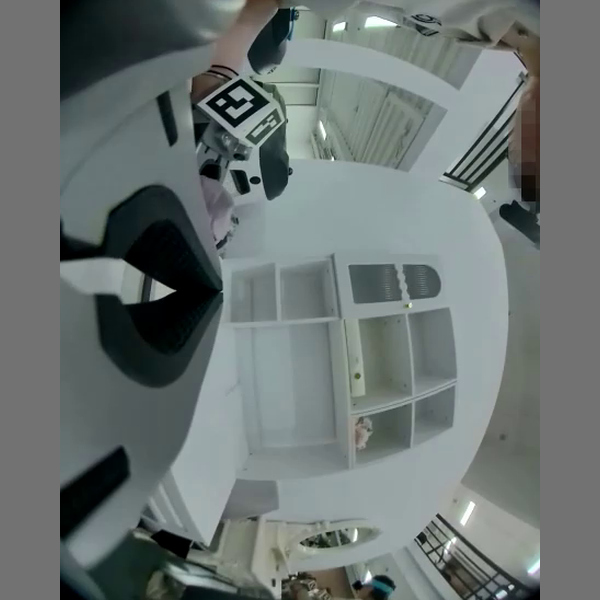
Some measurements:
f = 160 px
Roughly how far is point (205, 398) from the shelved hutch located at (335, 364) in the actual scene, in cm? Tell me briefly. Roughly 55.1 cm in a straight line.
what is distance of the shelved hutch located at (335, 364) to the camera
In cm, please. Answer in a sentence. I'd say 74.6 cm.
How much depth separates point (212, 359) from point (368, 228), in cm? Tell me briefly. Estimated 49.6 cm.
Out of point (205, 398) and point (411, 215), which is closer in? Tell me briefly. Point (205, 398), it seems.
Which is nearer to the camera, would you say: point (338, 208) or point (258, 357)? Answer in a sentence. Point (258, 357) is nearer the lens.
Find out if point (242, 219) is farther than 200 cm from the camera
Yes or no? no
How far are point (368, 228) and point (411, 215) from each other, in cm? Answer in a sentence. I'd say 48.5 cm.
